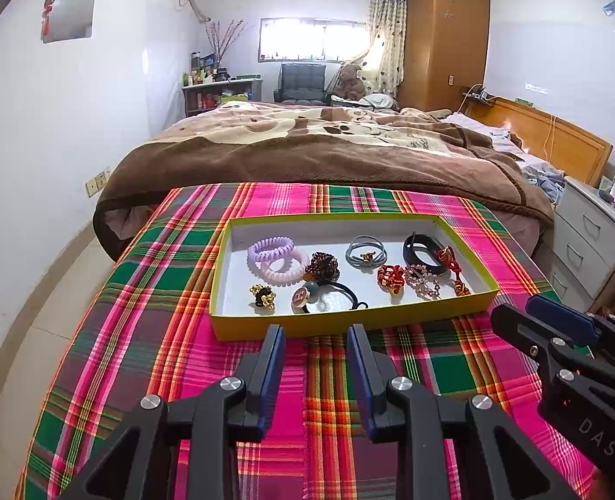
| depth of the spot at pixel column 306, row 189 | 45.6 centimeters |
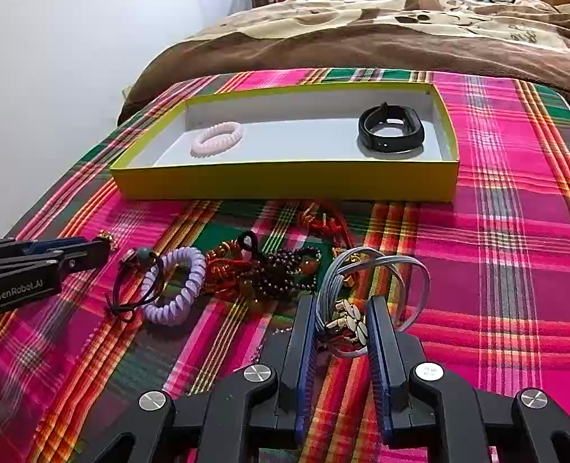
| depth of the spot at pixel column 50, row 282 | 15.4 centimeters |
